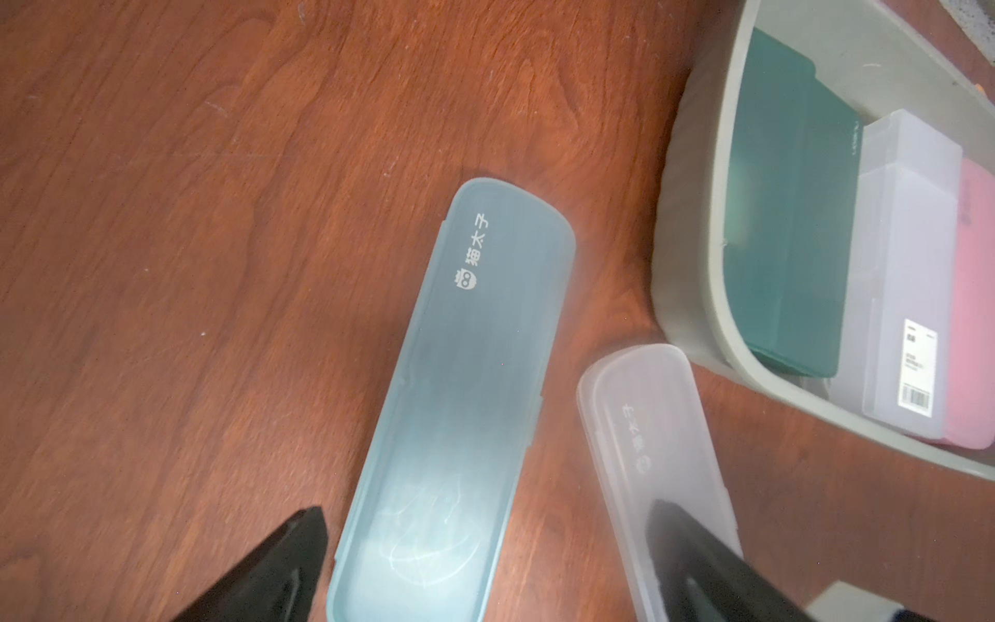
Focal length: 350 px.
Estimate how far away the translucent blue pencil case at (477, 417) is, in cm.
17.8
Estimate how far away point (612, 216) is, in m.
0.22
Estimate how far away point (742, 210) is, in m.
0.22
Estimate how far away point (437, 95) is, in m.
0.20
